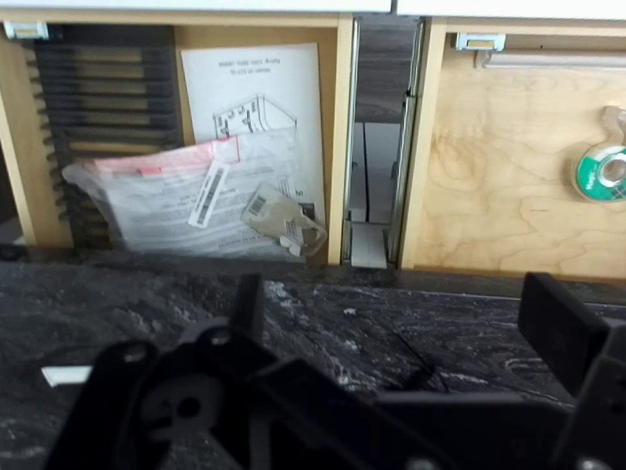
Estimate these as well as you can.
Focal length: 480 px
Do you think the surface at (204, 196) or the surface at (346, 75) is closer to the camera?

the surface at (346, 75)

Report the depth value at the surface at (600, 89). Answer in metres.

0.485 m

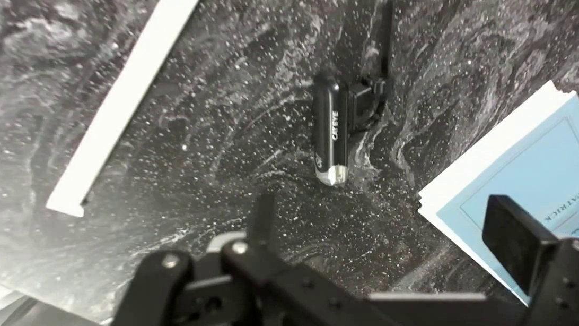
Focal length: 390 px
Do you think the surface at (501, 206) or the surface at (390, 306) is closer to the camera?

the surface at (390, 306)

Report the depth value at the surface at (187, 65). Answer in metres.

0.274 m

